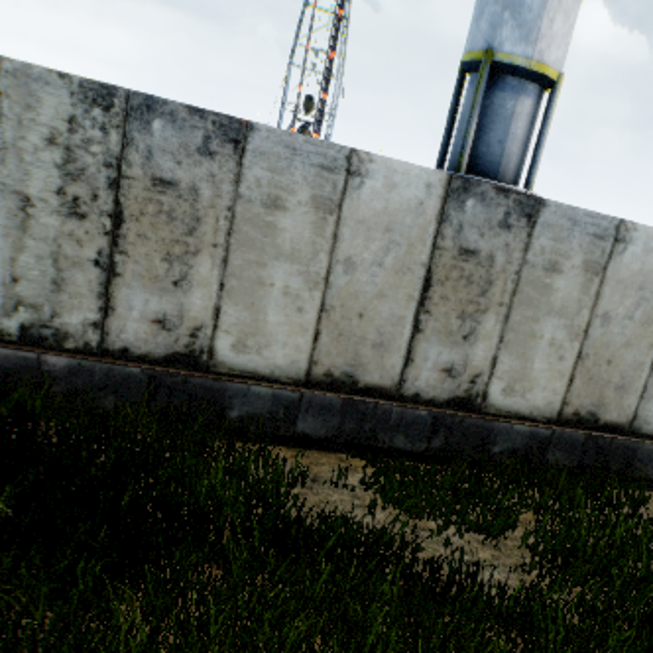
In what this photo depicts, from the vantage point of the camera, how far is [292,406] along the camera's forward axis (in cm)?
810

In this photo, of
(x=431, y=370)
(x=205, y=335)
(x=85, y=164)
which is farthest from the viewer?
(x=431, y=370)

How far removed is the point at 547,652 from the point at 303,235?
5.15m

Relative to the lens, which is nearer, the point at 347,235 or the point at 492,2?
the point at 347,235

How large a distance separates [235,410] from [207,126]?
10.8ft

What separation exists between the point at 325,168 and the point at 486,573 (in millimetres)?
4833

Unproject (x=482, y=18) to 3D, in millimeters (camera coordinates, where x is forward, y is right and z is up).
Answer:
(25375, 6208, 11916)

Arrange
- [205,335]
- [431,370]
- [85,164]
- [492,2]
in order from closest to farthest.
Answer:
[85,164]
[205,335]
[431,370]
[492,2]

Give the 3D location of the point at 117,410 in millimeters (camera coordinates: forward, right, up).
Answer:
(7788, -2493, -1032)

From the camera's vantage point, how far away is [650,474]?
9128mm

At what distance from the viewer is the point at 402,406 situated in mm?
8304

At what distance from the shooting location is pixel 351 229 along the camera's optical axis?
7724 millimetres

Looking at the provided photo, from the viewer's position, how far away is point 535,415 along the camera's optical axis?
8659 millimetres

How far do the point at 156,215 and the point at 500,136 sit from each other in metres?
21.3

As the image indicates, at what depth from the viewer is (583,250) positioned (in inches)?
322

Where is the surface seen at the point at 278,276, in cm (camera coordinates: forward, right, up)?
(774, -55, 58)

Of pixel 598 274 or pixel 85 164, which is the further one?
pixel 598 274

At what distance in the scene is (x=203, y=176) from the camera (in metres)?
7.38

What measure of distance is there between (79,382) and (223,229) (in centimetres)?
248

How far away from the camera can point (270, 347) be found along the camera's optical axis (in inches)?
312

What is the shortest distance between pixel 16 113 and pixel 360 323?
4290 mm

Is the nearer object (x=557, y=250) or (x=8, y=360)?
(x=8, y=360)

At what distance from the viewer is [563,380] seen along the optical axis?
859cm
